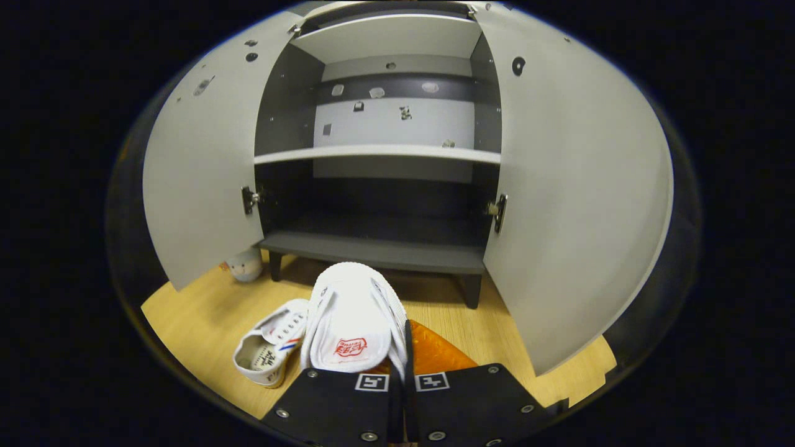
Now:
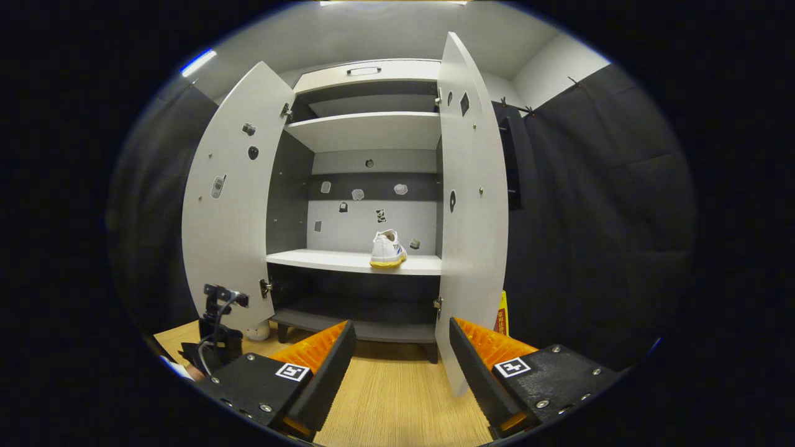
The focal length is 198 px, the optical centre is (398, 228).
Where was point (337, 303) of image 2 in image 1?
[349, 222]
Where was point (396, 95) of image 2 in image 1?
[421, 4]
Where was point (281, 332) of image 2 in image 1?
[274, 264]
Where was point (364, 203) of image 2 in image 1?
[384, 101]
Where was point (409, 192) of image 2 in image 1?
[440, 90]
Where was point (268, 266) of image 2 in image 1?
[256, 169]
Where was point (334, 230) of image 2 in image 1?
[347, 131]
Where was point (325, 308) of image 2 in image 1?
[333, 227]
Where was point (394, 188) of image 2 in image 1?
[422, 86]
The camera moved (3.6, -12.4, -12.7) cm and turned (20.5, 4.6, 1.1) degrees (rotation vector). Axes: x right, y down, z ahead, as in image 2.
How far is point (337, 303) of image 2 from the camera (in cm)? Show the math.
Same point in image 1: (349, 222)
Lens distortion: too large to triangulate
Depth by eye ≈ 58.9 cm
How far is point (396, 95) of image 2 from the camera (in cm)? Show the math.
Same point in image 1: (421, 4)
Lens distortion: too large to triangulate
Depth by eye ≈ 52.9 cm
